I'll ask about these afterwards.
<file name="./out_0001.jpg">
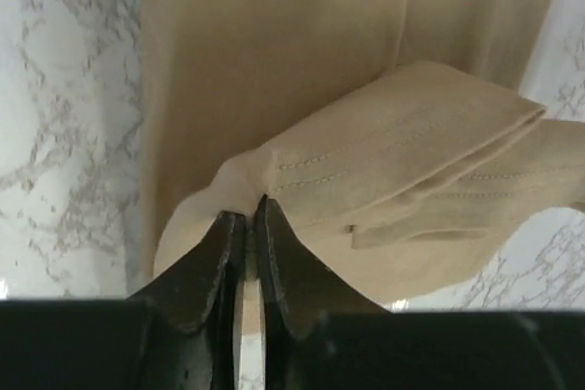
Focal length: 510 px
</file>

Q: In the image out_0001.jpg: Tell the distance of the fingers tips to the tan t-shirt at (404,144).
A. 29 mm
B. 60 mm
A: B
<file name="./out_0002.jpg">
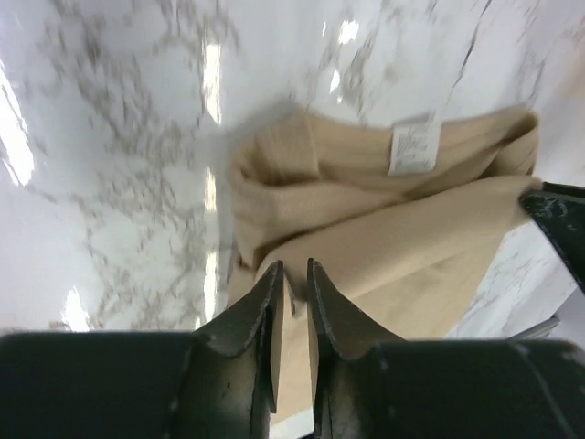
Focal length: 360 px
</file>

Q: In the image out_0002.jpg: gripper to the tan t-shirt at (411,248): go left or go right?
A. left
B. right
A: B
